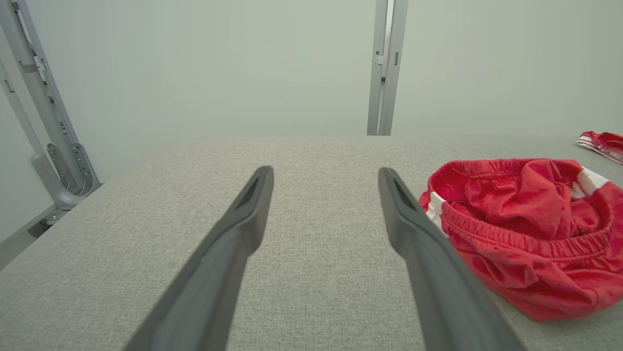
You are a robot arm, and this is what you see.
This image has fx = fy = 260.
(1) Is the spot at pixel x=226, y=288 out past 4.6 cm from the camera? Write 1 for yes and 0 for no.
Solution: 1
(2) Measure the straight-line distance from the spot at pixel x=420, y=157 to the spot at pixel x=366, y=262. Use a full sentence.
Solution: The Euclidean distance from the spot at pixel x=420, y=157 to the spot at pixel x=366, y=262 measures 23.9 cm.
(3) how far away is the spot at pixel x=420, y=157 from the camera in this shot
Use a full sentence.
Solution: The camera's distance to the spot at pixel x=420, y=157 comes out to 42.3 cm.
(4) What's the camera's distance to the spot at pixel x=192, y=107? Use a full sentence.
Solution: From the lens, the spot at pixel x=192, y=107 is about 82.7 cm away.
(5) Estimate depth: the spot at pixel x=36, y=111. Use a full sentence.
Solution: The scene depth at the spot at pixel x=36, y=111 is 79.4 cm.
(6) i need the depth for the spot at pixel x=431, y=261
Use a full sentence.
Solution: The spot at pixel x=431, y=261 lies at roughly 7.0 cm from the camera.
